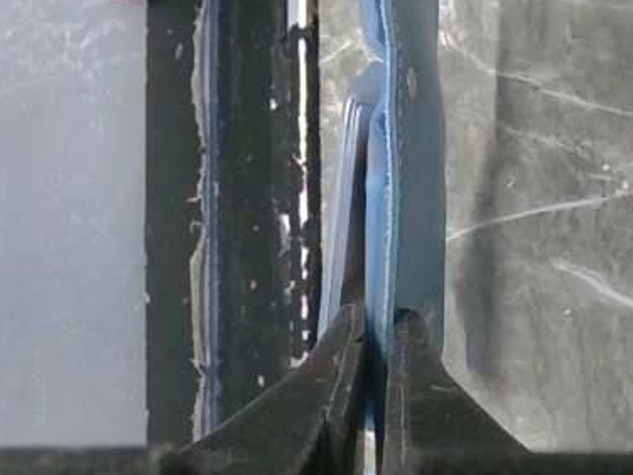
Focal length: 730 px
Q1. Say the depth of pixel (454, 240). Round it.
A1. 25 cm

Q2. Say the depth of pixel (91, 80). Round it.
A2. 44 cm

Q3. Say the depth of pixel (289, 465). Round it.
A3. 7 cm

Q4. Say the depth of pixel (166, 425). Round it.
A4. 36 cm

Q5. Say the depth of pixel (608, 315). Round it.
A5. 20 cm

